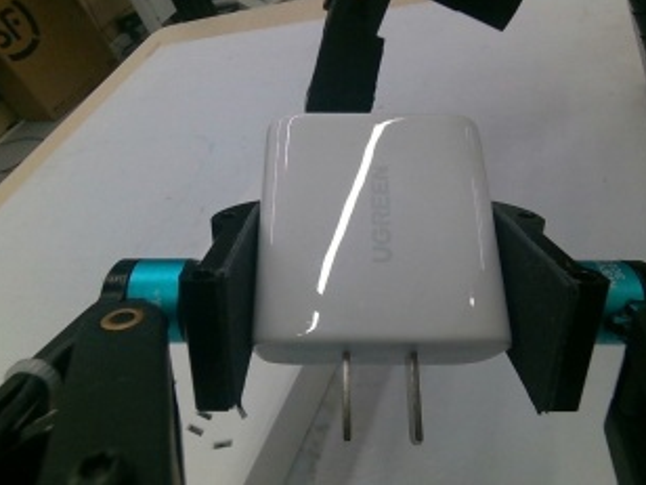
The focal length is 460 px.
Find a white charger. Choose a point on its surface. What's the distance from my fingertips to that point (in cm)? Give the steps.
Where the fingertips would meet: pixel (370, 263), depth ≈ 11.4 cm
White charger: pixel (382, 286), depth ≈ 8.5 cm
Forward = object depth - fingertip depth = 8.5 - 11.4 = -2.9 cm
Right of the fingertips ≈ 0.0 cm
Down from the fingertips ≈ 0.2 cm
Total distance = sqrt(forward^2 + right^2 + down^2) = sqrt((-2.9)^2 + 0.0^2 + 0.2^2) = 2.9 cm
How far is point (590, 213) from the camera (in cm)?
22.8
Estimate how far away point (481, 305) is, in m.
0.084
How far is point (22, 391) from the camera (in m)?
0.064
